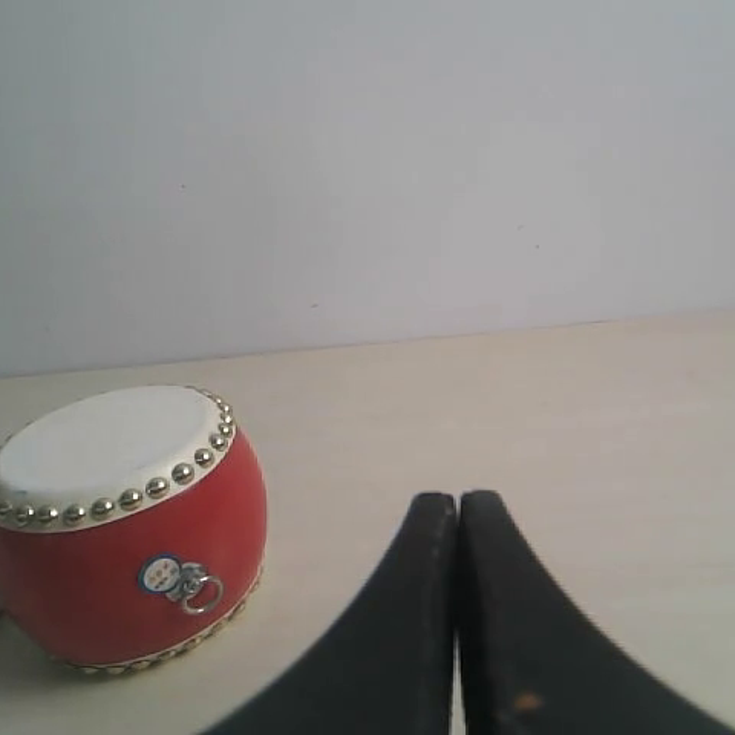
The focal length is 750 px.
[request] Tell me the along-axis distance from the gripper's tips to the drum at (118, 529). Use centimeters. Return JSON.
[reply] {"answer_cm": 18.8}
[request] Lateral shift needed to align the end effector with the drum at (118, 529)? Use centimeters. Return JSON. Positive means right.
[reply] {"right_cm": -14.7}
